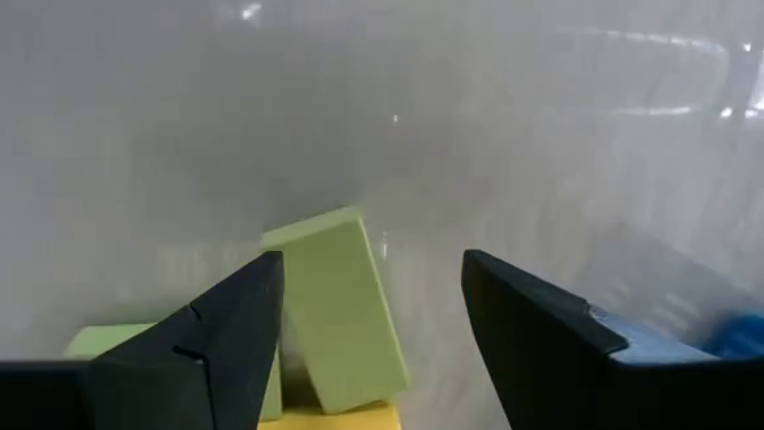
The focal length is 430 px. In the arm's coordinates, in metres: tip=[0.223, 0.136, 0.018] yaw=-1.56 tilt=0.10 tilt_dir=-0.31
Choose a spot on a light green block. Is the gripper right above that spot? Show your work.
Light green block: at (334, 311)
Where the gripper would land: (376, 245)
Gap right in the picture ≈ -0.013 m
Gap up in the picture ≈ -0.022 m
Picture right, in the arm's axes = (cos(yaw), sin(yaw)) = (cos(-1.56), sin(-1.56)) = (0.011, -1.000)
Picture up, in the arm's axes = (-sin(yaw), cos(yaw)) = (1.000, 0.011)
Move = gap right × picture right + gap up × picture up = -0.013 × (0.011, -1.000) + (-0.022) × (1.000, 0.011) = (-0.022, 0.013) m
Target = tip + move = (0.223, 0.136) + (-0.022, 0.013) = (0.201, 0.149) m
Distance to move = √((-0.022)² + 0.013²) = 0.026 m
Lined up (within 0.02 m)? 0.026 ≥ 0.02, so no
